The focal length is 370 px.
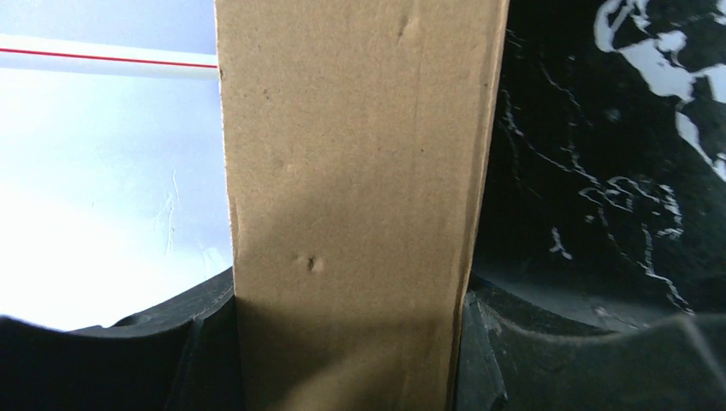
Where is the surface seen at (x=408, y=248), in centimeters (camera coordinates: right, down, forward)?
(1.2, 0.9, 8.8)

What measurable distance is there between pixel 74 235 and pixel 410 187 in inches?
26.54

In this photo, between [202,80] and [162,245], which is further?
[202,80]

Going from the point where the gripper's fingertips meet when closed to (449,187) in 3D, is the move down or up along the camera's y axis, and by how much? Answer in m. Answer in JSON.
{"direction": "up", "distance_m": 0.023}

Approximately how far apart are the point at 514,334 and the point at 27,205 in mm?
736

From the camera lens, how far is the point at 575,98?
0.545 feet

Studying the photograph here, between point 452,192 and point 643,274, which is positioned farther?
point 643,274

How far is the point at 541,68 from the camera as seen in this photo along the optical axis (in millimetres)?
178

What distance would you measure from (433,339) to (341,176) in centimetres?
4.8

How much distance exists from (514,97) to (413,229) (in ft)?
0.461

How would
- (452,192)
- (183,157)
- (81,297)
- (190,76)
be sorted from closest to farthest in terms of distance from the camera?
(452,192), (81,297), (183,157), (190,76)

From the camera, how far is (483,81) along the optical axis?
7.7cm

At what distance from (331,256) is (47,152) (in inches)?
28.89

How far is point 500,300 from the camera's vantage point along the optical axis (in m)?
0.089

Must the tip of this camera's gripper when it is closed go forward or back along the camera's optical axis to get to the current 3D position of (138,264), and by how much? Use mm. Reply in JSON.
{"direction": "forward", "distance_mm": 450}

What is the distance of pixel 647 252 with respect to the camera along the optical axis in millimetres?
149

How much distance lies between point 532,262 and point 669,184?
2.80 inches

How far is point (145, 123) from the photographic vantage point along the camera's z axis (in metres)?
0.701

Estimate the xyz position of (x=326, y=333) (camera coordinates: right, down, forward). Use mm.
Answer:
(-8, 32, 94)

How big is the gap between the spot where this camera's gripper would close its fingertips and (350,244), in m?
0.062

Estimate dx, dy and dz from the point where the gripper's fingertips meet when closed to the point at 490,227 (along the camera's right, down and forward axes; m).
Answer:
(0.080, -0.007, 0.064)

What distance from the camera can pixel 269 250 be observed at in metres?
0.089

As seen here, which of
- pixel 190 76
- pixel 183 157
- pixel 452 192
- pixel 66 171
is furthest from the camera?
pixel 190 76

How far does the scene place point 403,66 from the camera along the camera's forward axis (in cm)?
7.7

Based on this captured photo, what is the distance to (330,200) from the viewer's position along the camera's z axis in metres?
0.085

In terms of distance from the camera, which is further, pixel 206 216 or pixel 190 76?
pixel 190 76

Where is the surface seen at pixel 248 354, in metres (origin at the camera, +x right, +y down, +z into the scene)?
(-0.028, 0.038, 0.096)
